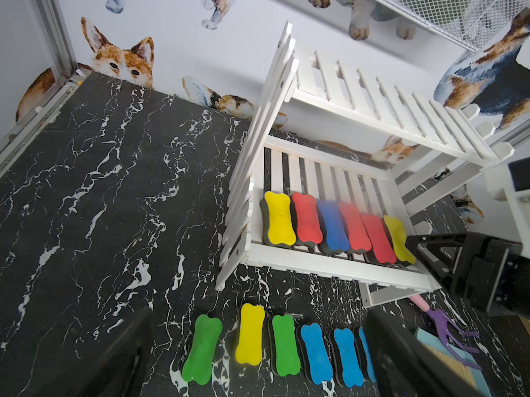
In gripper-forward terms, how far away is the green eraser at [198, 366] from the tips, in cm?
9.7 cm
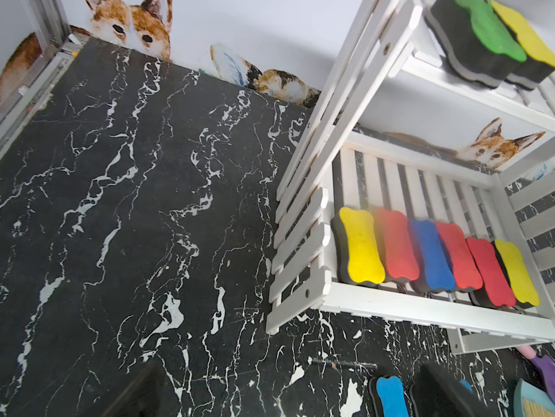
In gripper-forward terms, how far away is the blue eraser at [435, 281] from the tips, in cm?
14.1 cm
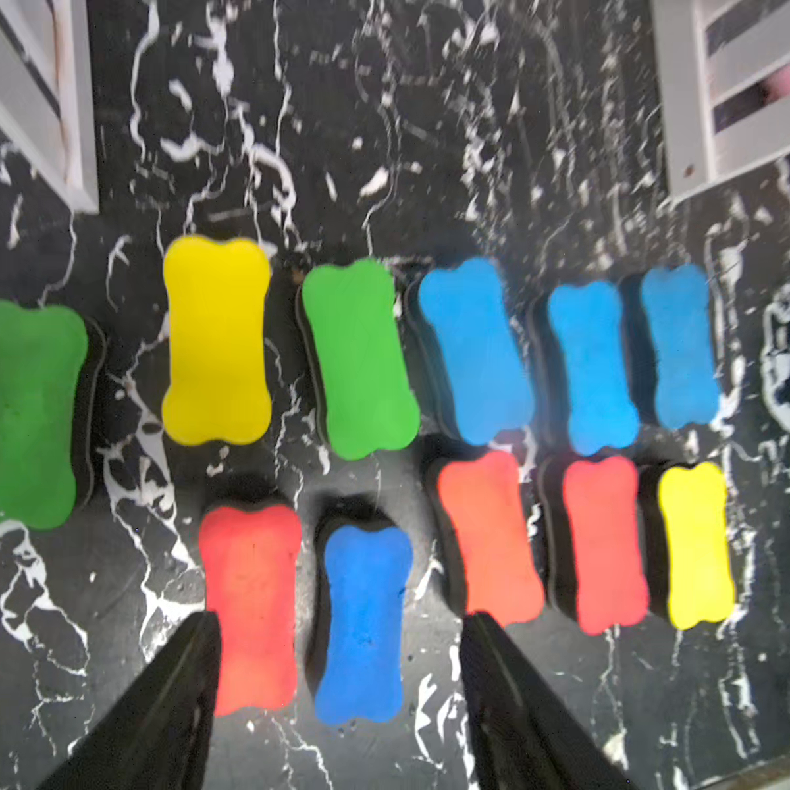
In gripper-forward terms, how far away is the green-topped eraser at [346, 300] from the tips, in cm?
10.7 cm
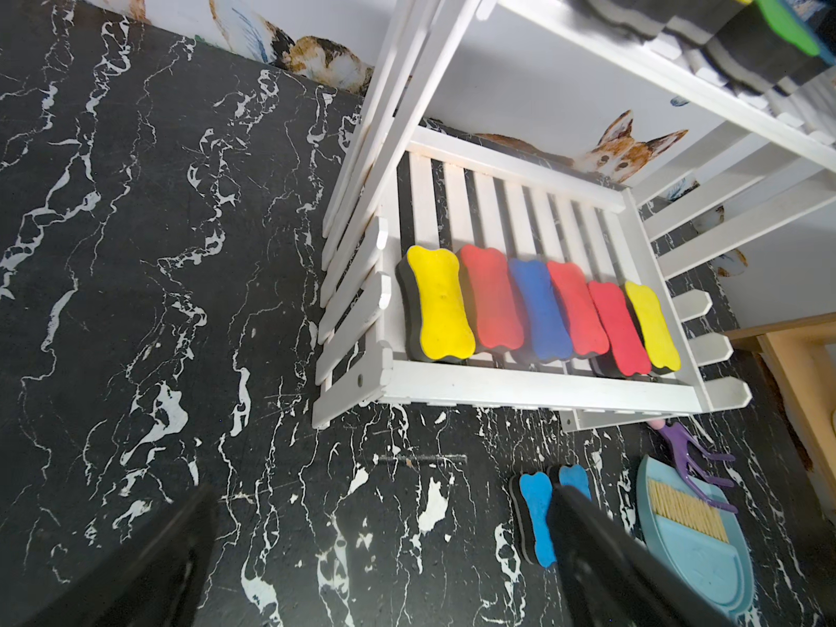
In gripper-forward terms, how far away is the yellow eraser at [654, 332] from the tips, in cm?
18.0 cm
